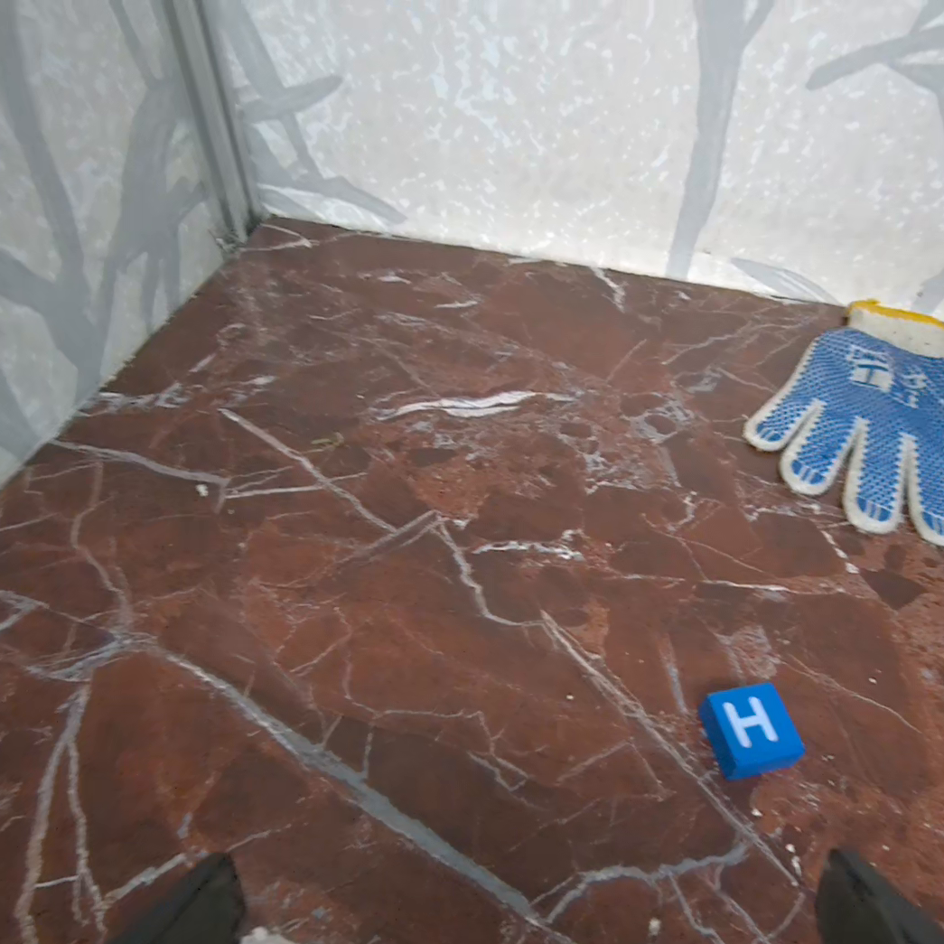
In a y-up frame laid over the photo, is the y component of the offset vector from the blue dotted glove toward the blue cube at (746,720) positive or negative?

negative

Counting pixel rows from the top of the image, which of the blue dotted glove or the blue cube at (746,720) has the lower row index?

the blue dotted glove

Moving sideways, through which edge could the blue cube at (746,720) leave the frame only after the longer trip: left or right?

left

